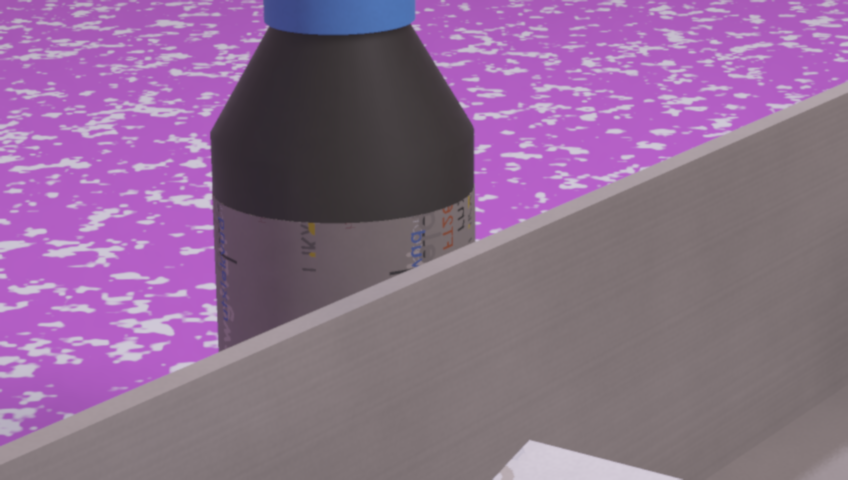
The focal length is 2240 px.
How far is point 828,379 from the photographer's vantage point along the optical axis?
1.699 feet

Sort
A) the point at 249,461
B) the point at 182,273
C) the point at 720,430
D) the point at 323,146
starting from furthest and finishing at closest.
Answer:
the point at 182,273 > the point at 720,430 > the point at 323,146 > the point at 249,461

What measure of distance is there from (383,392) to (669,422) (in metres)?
0.103

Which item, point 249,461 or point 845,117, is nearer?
point 249,461

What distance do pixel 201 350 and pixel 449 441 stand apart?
183 mm

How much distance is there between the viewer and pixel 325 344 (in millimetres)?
357

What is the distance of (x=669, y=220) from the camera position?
0.443 meters

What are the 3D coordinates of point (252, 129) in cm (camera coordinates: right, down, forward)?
(-3.3, -2.1, 43.2)

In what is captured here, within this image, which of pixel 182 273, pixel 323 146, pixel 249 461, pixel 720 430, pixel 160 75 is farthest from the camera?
pixel 160 75

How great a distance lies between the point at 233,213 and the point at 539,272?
0.067m

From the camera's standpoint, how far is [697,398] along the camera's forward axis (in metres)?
0.466

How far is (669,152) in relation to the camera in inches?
29.22

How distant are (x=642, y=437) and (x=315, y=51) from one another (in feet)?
0.332

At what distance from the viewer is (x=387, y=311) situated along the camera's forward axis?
0.370m

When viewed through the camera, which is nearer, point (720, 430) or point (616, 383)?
point (616, 383)

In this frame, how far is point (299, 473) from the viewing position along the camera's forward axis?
357mm

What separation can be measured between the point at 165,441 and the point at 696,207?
15.8 centimetres

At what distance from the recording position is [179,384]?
33.0 cm

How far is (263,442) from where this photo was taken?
1.143 ft

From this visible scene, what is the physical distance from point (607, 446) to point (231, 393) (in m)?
0.119

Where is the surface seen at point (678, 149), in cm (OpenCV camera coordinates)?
(8.5, -3.0, 74.6)

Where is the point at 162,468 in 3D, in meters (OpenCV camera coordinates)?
(-0.038, 0.034, 0.330)
